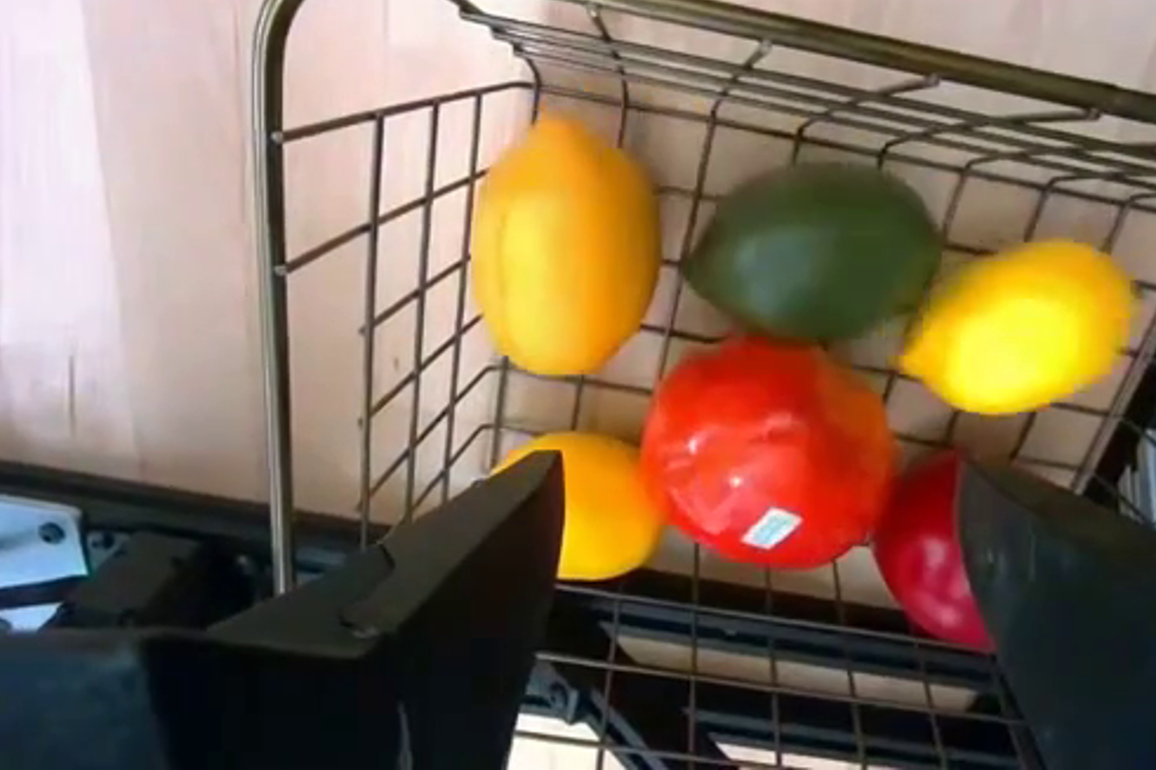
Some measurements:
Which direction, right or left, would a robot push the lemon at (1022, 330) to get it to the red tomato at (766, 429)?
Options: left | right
left
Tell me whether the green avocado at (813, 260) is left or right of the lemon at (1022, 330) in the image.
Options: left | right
left
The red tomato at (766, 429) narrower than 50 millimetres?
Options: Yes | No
No
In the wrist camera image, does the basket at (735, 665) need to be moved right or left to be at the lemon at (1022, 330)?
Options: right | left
right
